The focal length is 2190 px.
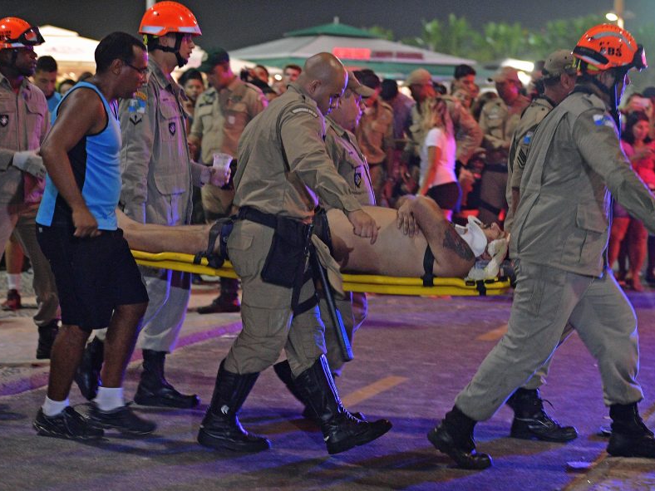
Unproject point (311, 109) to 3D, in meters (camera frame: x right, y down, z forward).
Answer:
(-0.08, -0.68, 10.92)

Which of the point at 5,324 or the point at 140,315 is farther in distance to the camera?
the point at 5,324

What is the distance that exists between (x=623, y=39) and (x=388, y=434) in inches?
105

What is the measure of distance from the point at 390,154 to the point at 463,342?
6.16m

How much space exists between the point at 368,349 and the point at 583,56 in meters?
6.68

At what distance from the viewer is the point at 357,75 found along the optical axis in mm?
22357

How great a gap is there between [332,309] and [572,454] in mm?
1485

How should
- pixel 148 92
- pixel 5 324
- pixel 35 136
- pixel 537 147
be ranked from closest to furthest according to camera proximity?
1. pixel 537 147
2. pixel 148 92
3. pixel 35 136
4. pixel 5 324

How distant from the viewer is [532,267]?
35.2ft

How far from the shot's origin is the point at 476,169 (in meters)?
25.1

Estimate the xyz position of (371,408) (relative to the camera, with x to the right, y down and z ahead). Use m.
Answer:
(0.27, 1.00, 13.41)

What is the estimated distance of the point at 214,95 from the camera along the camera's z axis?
22.3 m

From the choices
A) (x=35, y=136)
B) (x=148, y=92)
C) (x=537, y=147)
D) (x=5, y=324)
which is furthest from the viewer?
(x=5, y=324)

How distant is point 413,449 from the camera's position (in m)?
11.6

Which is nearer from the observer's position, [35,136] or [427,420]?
[427,420]

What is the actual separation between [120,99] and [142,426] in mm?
1773

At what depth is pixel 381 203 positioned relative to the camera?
24.1m

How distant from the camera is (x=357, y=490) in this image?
10118 mm

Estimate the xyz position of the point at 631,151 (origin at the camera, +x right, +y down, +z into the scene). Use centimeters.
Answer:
(364, -112, 2625)

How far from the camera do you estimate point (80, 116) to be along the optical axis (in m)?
11.0

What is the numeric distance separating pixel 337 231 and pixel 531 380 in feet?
5.00

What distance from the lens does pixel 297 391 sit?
39.5 feet

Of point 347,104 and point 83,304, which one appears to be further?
point 347,104
